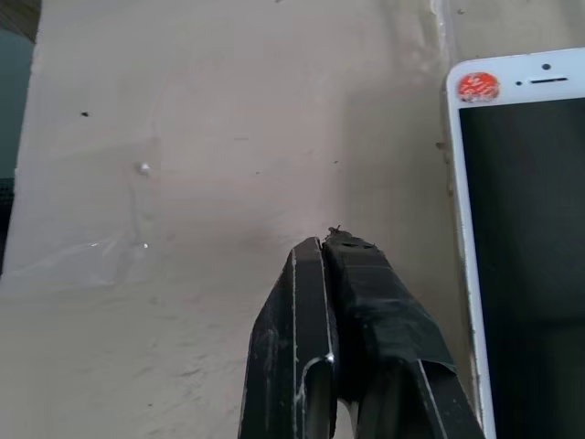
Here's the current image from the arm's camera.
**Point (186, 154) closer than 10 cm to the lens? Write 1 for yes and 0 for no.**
0

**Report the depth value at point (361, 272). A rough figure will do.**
7 cm

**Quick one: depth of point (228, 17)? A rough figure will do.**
15 cm

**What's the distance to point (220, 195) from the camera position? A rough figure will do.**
13 cm

